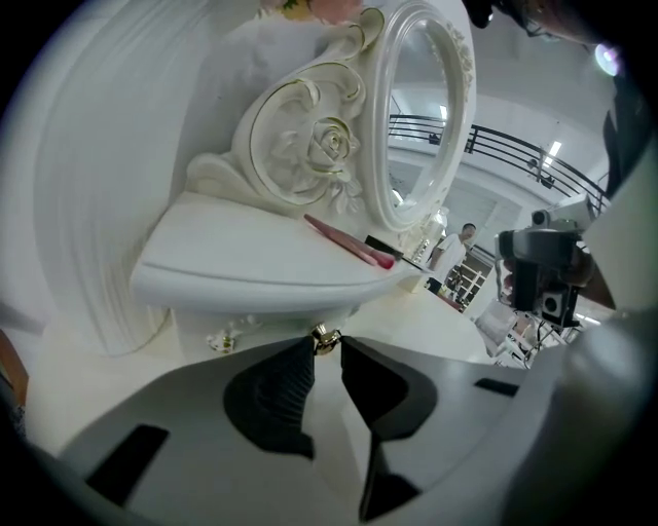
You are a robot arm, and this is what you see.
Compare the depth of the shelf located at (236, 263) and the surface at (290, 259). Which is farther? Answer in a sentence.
The surface at (290, 259) is the more distant one.
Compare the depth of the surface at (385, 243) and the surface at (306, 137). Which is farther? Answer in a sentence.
The surface at (385, 243) is the more distant one.
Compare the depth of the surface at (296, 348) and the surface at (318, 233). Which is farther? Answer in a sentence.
The surface at (318, 233) is the more distant one.
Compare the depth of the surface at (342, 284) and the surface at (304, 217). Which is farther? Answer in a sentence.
The surface at (304, 217) is the more distant one.
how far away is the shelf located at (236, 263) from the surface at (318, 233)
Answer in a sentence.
I get 12.3 cm.
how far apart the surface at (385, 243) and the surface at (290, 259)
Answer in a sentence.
My estimate is 23.4 cm.
